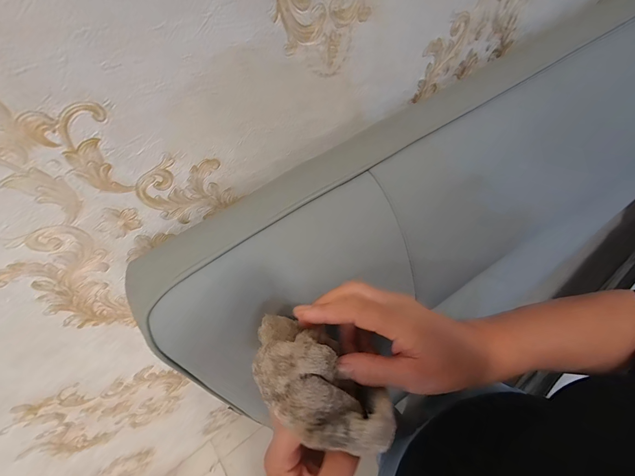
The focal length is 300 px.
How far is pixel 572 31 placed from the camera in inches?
22.62

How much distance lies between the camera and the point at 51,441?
0.495m

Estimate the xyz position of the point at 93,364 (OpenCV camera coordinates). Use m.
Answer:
(-0.316, 0.178, 0.420)

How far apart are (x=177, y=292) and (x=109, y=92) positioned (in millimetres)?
165

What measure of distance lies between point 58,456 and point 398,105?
2.761 ft

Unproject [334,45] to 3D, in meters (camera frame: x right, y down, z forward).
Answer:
(0.018, -0.198, 0.307)

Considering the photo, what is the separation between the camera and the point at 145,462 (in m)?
0.879

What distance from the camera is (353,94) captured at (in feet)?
1.208

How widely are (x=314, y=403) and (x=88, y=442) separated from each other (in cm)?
65.0

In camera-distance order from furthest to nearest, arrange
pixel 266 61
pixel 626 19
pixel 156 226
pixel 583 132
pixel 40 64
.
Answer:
pixel 583 132
pixel 626 19
pixel 156 226
pixel 266 61
pixel 40 64

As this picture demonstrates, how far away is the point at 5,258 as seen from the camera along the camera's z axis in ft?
0.841

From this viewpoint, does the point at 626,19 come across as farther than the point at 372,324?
Yes

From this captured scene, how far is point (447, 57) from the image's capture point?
434mm

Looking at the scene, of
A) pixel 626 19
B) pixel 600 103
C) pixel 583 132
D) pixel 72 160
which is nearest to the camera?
pixel 72 160

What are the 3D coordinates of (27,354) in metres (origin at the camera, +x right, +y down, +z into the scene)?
(-0.334, 0.134, 0.343)

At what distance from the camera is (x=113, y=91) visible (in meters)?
0.221

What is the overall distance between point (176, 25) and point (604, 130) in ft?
3.978

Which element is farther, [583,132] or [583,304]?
[583,132]

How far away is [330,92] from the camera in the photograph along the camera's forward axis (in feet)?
1.132

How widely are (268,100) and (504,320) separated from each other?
0.318 metres

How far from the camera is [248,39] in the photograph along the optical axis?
250 mm

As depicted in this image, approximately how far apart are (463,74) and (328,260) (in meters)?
0.420

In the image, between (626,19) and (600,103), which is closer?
(626,19)
